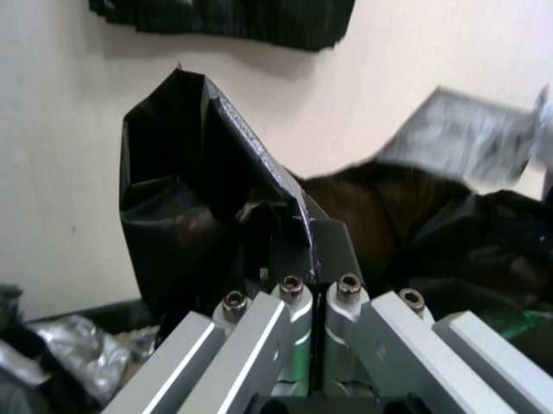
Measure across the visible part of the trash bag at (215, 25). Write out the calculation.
Physical size ~ 27.8 cm
Endpoints: (133, 25), (347, 25)
Size in pixels = 347 - 133 = 214 px
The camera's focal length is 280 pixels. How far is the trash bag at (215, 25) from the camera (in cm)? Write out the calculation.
Distance = focal length * physical size / size in pixels = 280 * 27.8 / 214 = 36.4 cm
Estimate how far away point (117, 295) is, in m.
0.47
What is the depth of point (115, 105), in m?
0.37
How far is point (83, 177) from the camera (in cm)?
38.4
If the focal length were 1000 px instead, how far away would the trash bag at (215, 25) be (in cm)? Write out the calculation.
Distance = focal length * physical size / size in pixels = 1000 * 27.8 / 214 = 129.9 cm
